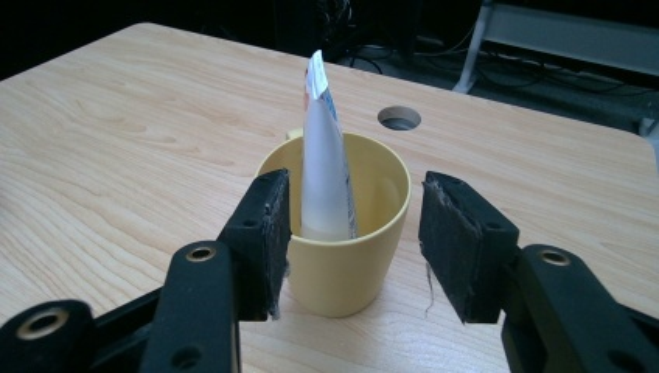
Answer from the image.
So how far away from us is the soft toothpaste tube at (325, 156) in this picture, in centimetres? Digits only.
15.5
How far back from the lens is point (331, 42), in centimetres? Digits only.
177.6
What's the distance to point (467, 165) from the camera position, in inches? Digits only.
13.1
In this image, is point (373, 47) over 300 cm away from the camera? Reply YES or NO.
NO
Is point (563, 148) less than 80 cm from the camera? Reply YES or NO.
YES
